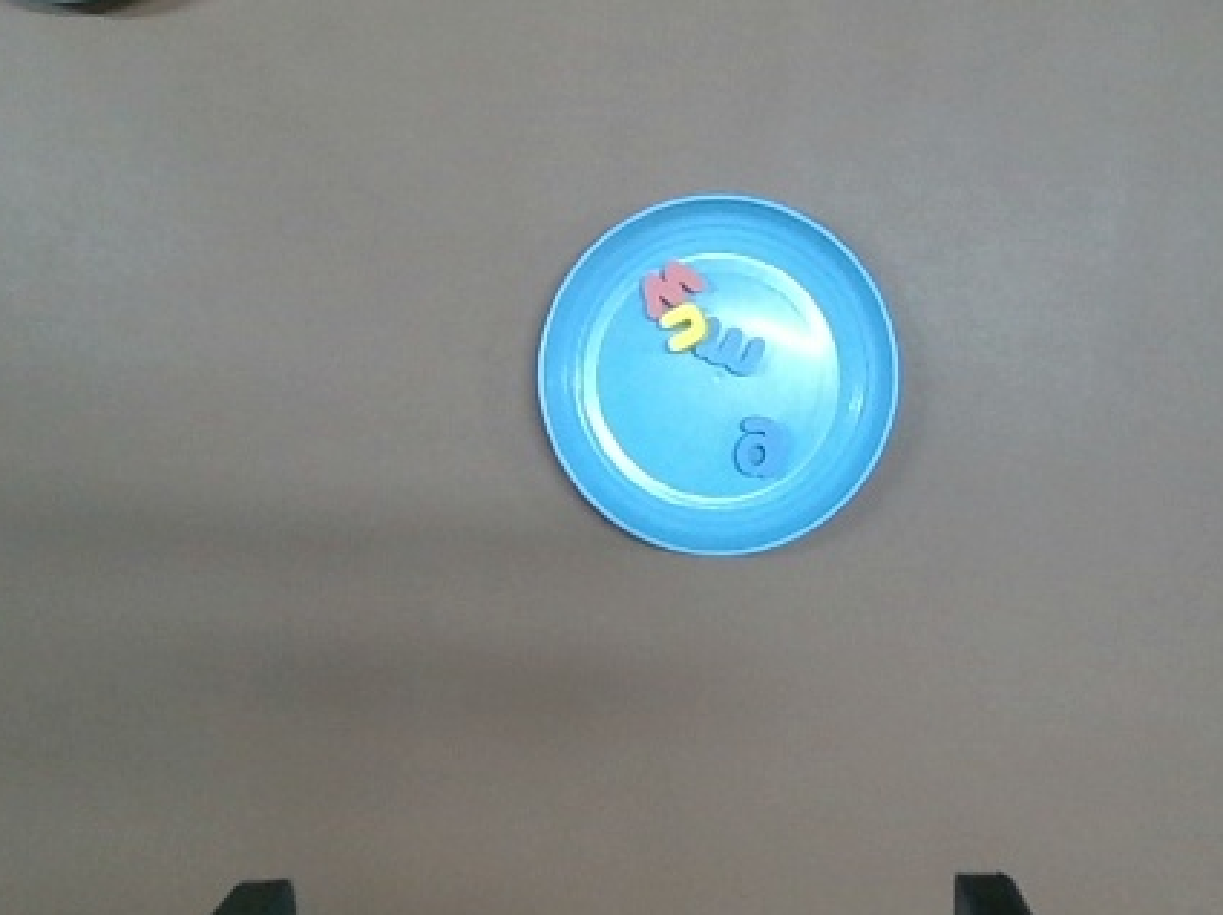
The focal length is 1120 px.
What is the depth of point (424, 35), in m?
0.619
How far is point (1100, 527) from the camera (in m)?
0.639
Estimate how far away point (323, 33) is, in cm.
62.0
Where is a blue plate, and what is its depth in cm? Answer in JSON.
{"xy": [717, 366], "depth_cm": 63.1}
